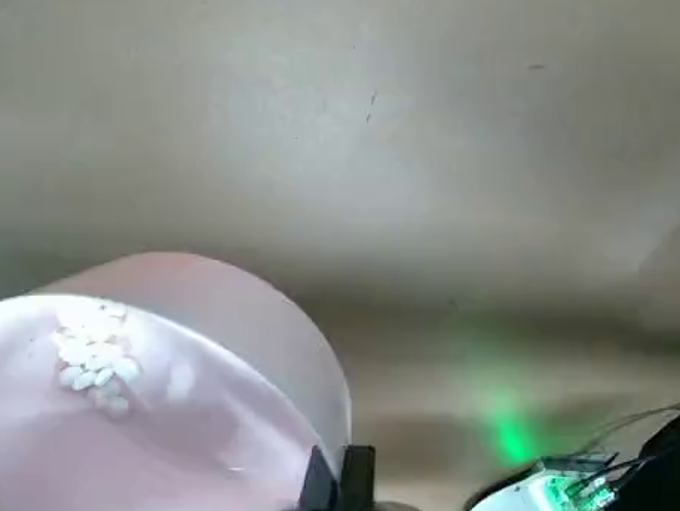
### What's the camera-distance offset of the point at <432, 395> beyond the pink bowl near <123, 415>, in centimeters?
37.6

